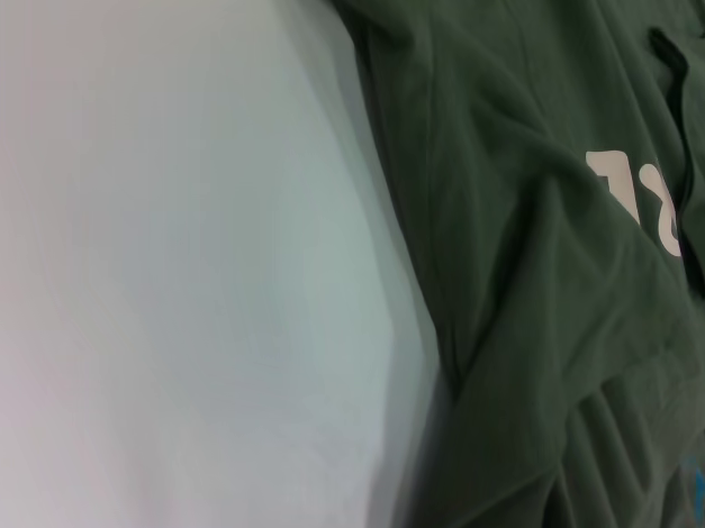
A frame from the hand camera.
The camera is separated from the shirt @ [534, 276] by 225mm.
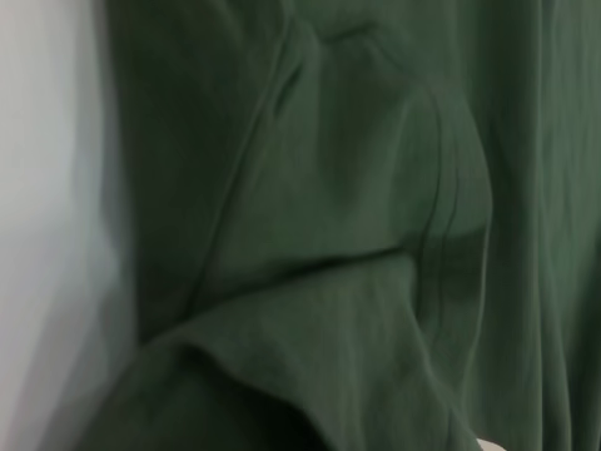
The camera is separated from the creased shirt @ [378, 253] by 198mm.
